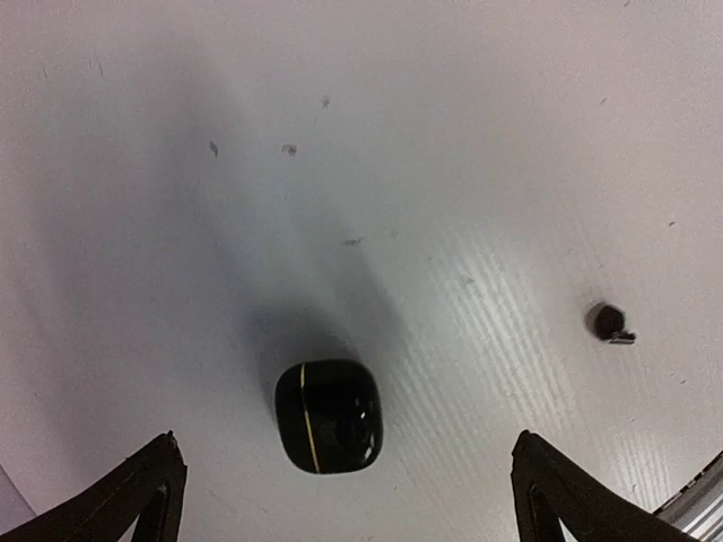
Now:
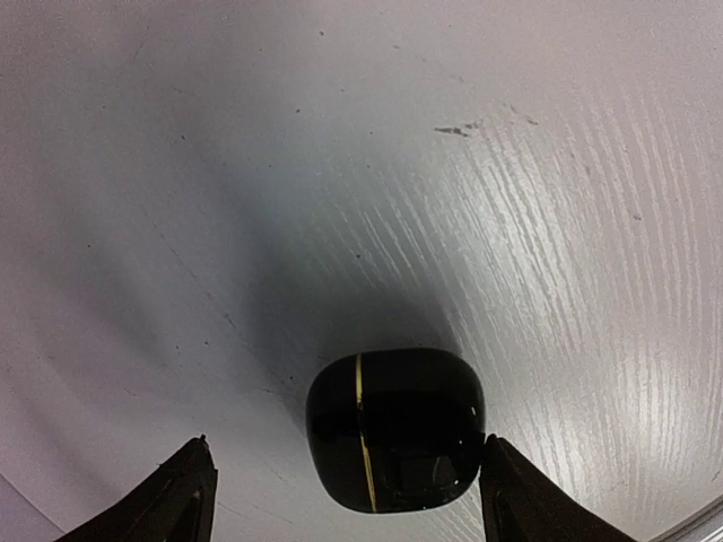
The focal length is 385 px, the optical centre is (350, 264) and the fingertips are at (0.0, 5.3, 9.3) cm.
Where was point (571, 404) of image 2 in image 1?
[437, 410]
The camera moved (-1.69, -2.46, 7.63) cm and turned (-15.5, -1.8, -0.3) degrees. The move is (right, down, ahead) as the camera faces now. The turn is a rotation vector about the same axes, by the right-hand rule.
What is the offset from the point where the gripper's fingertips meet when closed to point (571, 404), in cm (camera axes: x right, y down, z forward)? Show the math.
In image 1: (437, 410)
Lens distortion: too large to triangulate
Depth ~ 10.2 cm
Right of the camera ~ 6.9 cm
Down from the camera ~ 4.4 cm
Offset = (right, down, depth) - fingertips = (6.9, 4.4, 10.2) - (0.0, 5.3, 9.3) = (6.9, -0.9, 0.9) cm
Is that point where the fingertips would close? no
